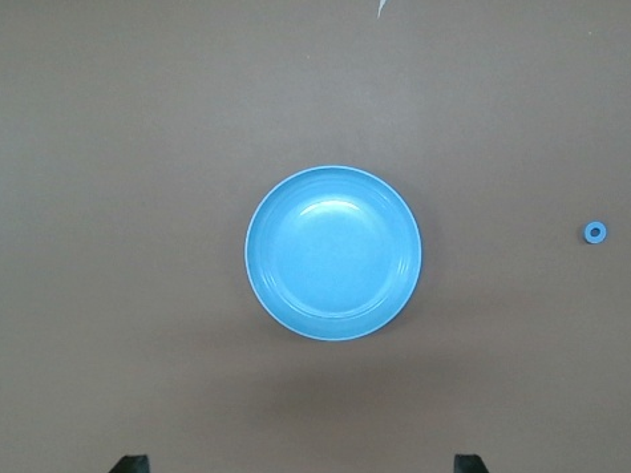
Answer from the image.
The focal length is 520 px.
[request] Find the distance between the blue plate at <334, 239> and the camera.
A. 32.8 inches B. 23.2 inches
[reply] B.
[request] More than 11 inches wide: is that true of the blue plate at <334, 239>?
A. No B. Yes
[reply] A.
